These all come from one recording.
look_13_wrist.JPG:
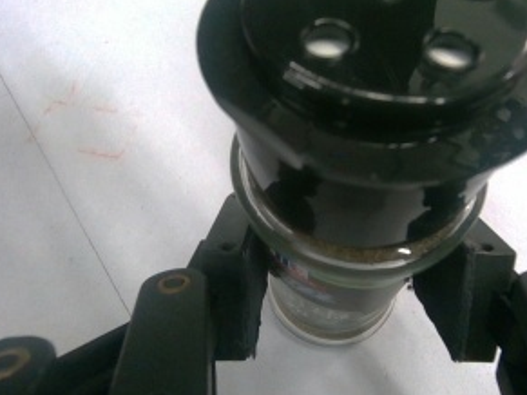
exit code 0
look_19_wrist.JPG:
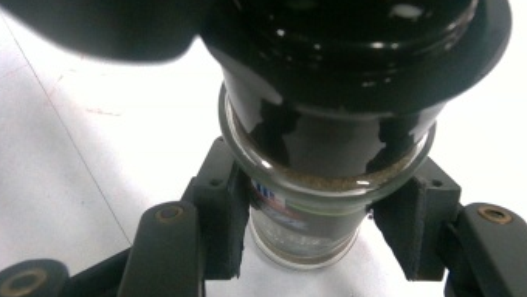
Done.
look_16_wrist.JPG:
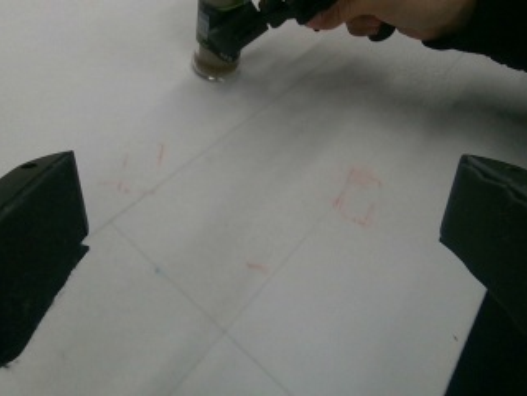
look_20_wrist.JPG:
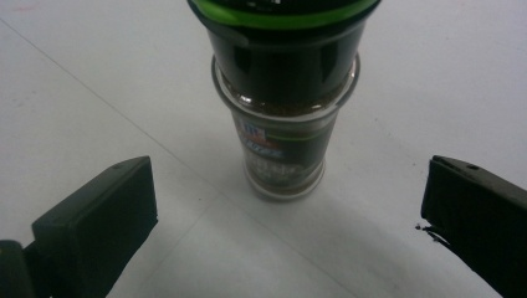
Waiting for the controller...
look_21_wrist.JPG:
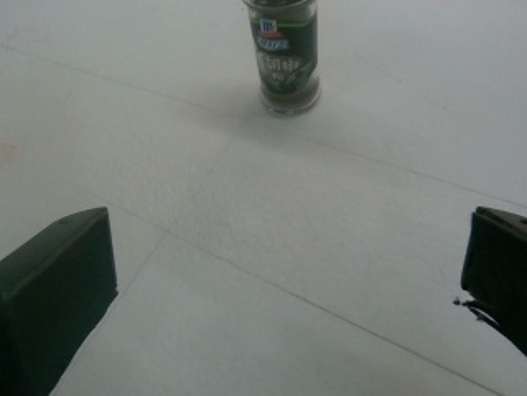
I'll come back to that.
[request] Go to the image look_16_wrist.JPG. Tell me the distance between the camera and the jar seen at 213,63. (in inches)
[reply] 11.0 in
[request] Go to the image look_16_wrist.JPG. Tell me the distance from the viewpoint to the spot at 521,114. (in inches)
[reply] 14.2 in
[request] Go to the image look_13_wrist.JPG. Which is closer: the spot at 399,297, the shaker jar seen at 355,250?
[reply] The shaker jar seen at 355,250
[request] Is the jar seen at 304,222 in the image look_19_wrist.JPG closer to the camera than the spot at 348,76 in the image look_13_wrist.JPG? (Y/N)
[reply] N
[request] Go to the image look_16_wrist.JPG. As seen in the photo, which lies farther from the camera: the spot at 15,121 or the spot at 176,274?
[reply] The spot at 15,121
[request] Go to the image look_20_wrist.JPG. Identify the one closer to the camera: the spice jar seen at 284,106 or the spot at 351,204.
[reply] The spice jar seen at 284,106
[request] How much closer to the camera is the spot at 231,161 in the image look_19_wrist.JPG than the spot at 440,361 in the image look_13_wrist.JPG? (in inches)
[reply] 1.4 in
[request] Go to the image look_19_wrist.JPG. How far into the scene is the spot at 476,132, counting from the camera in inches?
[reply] 5.6 in
